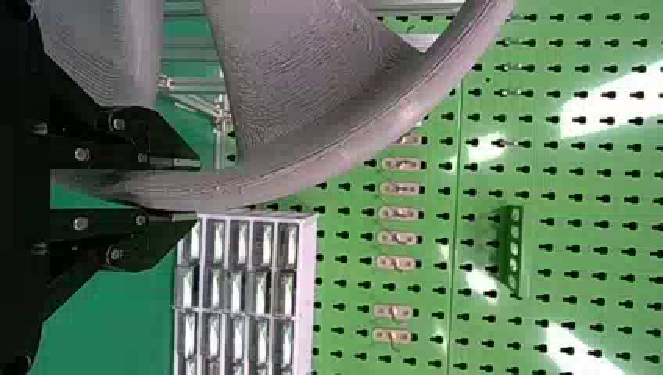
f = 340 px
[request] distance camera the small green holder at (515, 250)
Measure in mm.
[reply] 616
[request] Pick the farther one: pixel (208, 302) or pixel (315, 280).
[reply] pixel (315, 280)
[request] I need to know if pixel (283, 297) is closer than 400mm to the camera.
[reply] no
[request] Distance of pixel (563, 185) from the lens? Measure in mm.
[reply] 649
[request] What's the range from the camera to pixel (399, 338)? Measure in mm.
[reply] 683
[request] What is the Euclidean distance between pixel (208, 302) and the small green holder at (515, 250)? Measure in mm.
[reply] 551
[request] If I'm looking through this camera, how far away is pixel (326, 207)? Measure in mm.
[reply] 702
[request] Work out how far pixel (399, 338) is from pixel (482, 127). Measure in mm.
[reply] 455
